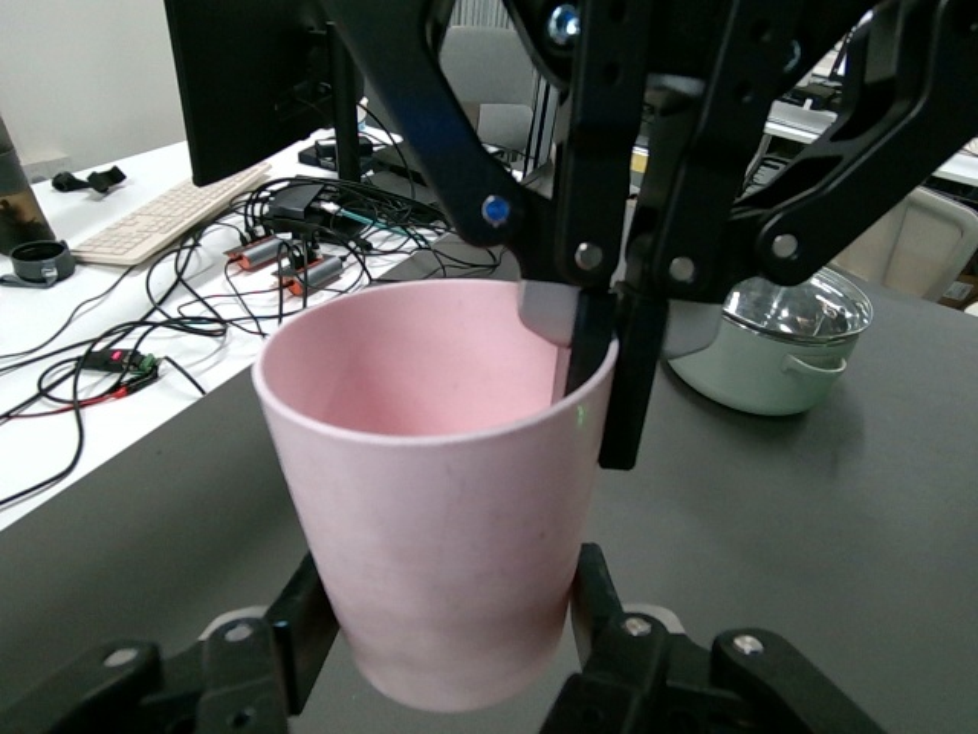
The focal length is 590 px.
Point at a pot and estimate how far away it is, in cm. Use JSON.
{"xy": [783, 347], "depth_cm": 70.6}
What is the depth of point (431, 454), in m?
0.089
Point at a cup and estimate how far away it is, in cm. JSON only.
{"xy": [439, 474], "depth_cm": 9.1}
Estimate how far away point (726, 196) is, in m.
0.114
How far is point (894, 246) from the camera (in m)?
1.313
